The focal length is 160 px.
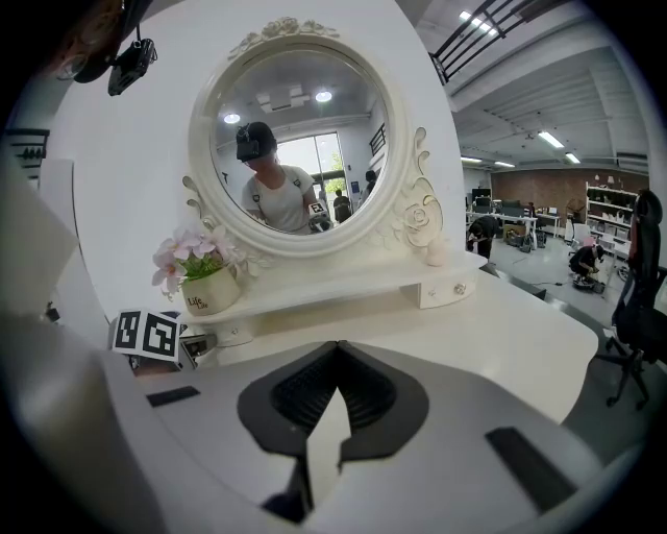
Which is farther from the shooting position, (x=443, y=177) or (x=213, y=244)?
(x=443, y=177)

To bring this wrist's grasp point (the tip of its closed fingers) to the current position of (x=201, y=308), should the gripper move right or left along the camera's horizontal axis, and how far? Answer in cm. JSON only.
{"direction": "left", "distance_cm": 26.6}

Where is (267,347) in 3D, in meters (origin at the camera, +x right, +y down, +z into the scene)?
(-0.146, 0.171, 0.288)

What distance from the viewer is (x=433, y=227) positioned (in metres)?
0.363

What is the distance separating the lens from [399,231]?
36.8cm

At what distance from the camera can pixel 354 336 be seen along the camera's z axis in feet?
0.947

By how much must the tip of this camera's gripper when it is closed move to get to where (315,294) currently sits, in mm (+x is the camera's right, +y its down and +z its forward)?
(-35, 1, 181)

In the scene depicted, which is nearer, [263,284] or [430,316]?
[430,316]

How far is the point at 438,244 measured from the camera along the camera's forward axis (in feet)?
0.965

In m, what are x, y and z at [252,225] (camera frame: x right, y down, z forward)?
(-0.195, -0.092, 0.331)

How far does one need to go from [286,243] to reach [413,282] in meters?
0.278

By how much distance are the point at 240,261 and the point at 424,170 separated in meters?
0.512

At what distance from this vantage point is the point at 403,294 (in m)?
0.388

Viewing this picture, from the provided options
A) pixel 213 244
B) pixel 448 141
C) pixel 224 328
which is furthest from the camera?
pixel 448 141

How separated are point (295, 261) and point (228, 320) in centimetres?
19.8

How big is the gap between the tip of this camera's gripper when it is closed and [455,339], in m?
0.257

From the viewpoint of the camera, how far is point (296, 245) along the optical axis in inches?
13.63

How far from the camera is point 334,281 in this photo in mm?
341

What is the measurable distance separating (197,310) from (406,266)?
46.2 cm

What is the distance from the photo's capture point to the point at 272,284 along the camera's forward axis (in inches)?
14.76

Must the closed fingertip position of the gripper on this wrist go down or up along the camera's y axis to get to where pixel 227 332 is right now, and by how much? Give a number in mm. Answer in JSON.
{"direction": "down", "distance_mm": 91}

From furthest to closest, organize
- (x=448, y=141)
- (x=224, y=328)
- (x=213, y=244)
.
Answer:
(x=448, y=141), (x=224, y=328), (x=213, y=244)

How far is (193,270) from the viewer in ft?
0.782

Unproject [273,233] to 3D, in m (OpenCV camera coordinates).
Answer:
(-0.145, -0.074, 0.338)

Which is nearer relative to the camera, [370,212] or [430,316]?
[430,316]

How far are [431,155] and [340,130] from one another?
2857mm

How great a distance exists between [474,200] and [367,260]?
542.1 cm
